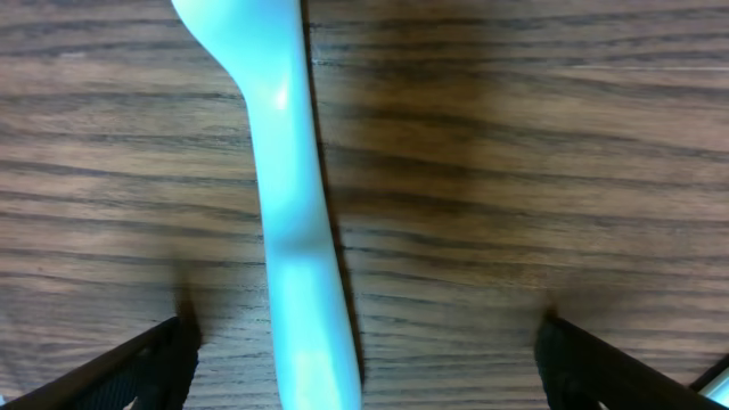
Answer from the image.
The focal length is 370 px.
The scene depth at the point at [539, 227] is 8.3 cm.
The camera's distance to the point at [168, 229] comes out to 8.4 cm.
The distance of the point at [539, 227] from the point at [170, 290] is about 9.0 cm.
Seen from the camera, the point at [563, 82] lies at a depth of 7.0 cm.
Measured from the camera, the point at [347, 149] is 7.6 cm away.
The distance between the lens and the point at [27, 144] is 7.6 cm.
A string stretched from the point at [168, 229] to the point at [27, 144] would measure 3.2 cm.
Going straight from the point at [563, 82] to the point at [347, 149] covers 4.4 cm.
